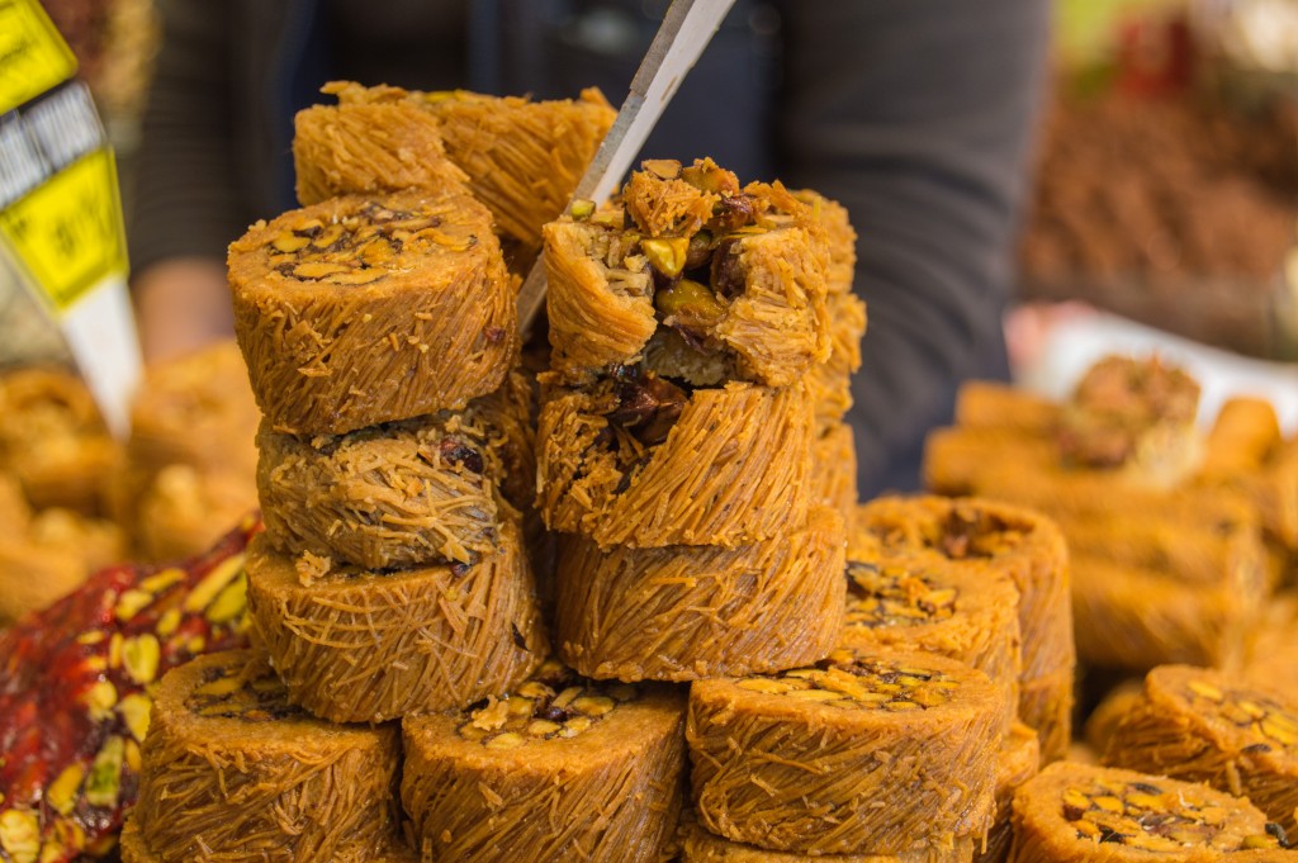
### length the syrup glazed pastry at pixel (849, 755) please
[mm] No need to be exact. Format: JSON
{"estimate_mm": 54}

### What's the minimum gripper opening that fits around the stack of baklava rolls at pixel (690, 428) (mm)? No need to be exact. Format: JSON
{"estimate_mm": 48}

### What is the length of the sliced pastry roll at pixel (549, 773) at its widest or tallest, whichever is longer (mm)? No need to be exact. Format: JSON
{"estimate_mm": 50}

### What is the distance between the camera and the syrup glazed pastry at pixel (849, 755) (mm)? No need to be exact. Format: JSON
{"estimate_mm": 347}

